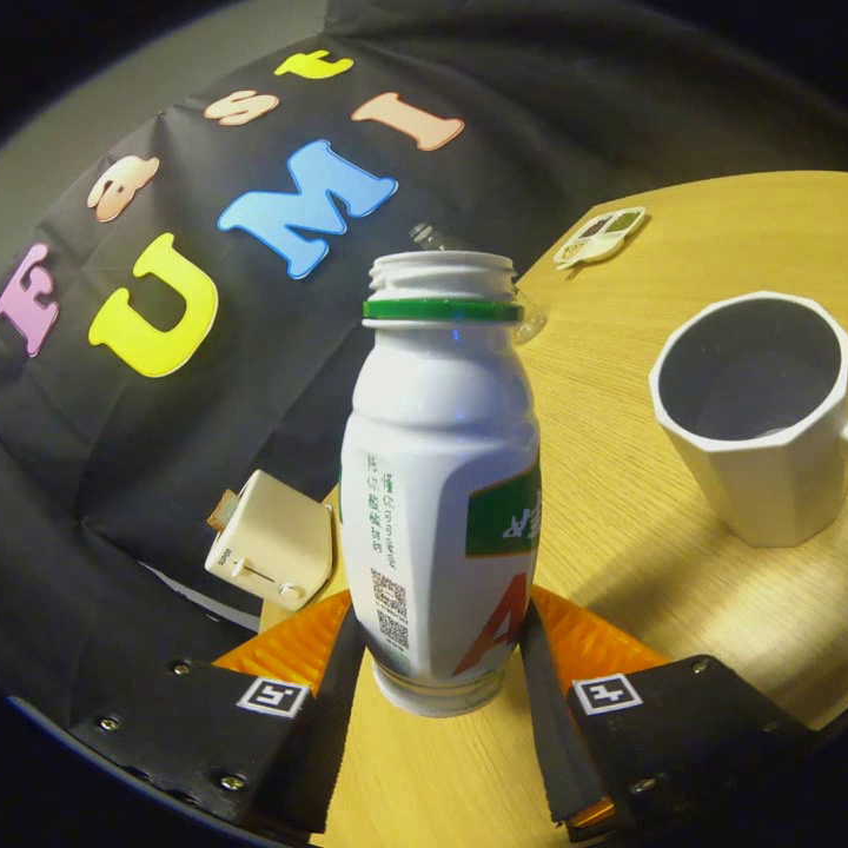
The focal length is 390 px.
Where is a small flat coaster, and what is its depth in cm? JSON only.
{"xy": [598, 236], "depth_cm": 54.9}
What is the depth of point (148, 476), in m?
0.65
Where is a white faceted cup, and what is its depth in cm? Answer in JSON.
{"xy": [750, 413], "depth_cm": 16.6}
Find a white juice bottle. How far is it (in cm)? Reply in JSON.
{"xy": [437, 495], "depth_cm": 8.3}
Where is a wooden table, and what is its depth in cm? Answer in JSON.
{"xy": [697, 589], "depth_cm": 16.6}
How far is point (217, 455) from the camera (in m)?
0.70
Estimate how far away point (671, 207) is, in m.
0.44
